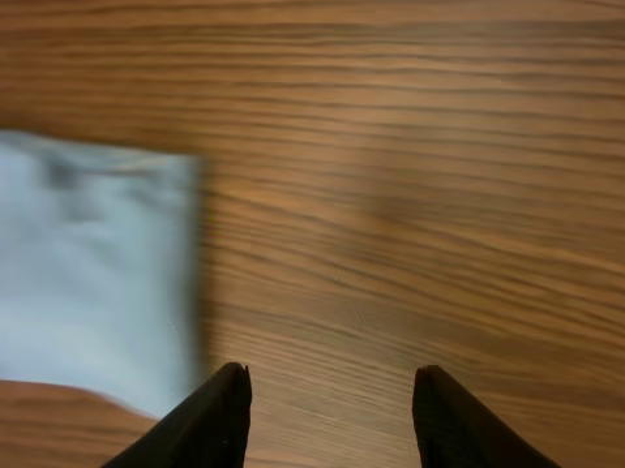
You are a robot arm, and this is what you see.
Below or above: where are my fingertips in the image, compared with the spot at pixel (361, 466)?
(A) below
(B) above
B
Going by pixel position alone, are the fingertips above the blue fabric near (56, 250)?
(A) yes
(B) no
B
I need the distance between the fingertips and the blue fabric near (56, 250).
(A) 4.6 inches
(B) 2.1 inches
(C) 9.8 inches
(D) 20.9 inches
C
